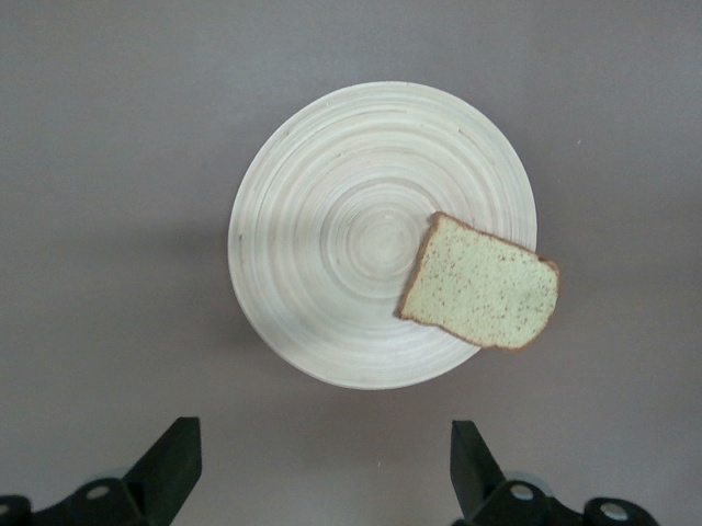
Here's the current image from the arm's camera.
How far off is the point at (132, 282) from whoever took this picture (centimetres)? I'd estimate 41.3 centimetres.
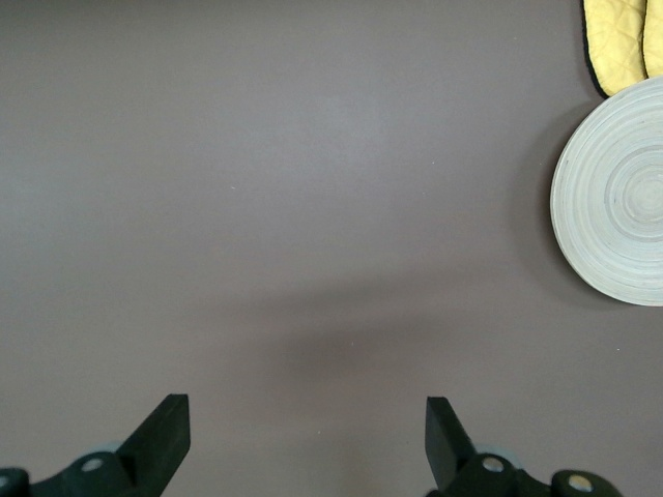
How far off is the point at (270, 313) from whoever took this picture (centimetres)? I'd estimate 57.7 centimetres.
